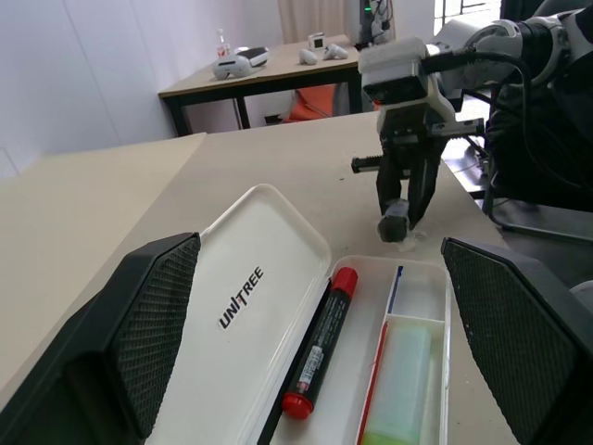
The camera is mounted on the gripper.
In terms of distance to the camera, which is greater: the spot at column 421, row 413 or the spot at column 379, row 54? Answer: the spot at column 379, row 54
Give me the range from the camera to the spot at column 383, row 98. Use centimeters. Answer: about 30.0 centimeters
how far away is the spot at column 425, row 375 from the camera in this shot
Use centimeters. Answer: about 21.7 centimeters
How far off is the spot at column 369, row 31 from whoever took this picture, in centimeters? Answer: about 154.2 centimeters
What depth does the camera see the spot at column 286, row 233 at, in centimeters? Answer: about 29.6 centimeters
